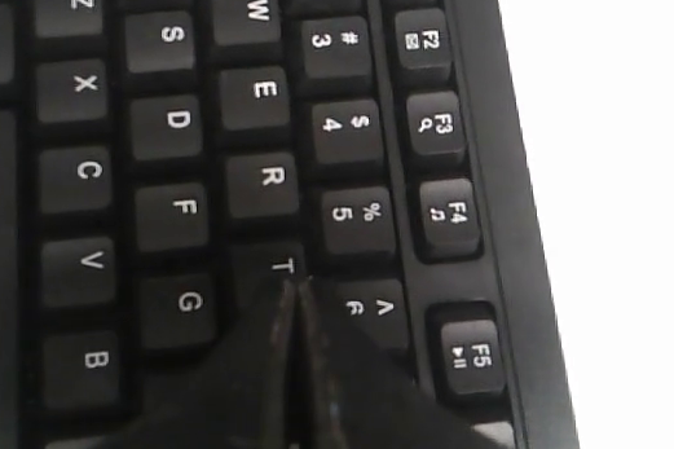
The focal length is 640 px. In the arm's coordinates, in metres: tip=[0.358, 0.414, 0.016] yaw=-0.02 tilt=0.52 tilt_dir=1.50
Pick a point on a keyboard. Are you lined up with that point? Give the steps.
Keyboard: pixel (161, 105)
Where the gripper would land: (293, 355)
Gap right in the picture ≈ -0.029 m
Gap up in the picture ≈ 0.050 m
Picture right, in the arm's axes = (cos(yaw), sin(yaw)) = (cos(-0.02), sin(-0.02)) = (1.000, -0.020)
Picture up, in the arm's axes = (-sin(yaw), cos(yaw)) = (0.020, 1.000)
Move = gap right * picture right + gap up * picture up = -0.029 * (1.000, -0.020) + 0.050 * (0.020, 1.000) = (-0.028, 0.051) m
Target = tip + move = (0.358, 0.414) + (-0.028, 0.051) = (0.330, 0.465) m
Distance to move = sqrt((-0.028)^2 + 0.051^2) = 0.058 m
Lined up (within 0.02 m)? 0.058 >= 0.02, so no
